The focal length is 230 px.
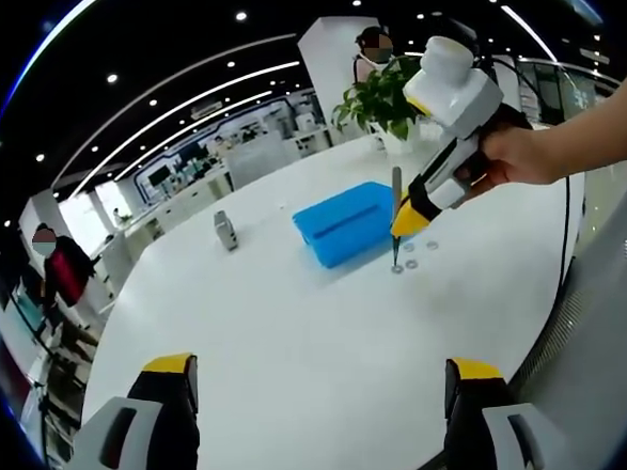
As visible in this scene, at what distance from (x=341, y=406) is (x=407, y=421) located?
0.202ft

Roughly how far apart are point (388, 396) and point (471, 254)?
0.210 m

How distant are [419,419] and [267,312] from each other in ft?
0.760

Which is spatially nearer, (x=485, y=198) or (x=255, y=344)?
(x=255, y=344)

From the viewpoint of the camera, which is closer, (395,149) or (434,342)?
(434,342)

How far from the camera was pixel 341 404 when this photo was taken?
159mm

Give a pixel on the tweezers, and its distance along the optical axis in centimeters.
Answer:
(395, 213), 23.3 centimeters

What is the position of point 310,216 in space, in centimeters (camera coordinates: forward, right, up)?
(39.8, -0.6, 3.3)

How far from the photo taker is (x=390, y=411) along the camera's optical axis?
5.42 inches

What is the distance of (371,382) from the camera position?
168 mm

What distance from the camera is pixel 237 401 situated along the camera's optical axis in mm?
187

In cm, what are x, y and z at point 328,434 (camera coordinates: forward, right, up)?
(13.7, 1.1, -17.0)

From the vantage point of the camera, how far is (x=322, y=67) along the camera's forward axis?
2.733 m

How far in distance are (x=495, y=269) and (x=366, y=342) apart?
184mm

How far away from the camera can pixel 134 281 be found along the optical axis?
0.613m

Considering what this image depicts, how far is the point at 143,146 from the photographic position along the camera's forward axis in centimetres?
399.6

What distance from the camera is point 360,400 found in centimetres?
15.7

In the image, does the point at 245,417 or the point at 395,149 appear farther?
the point at 395,149
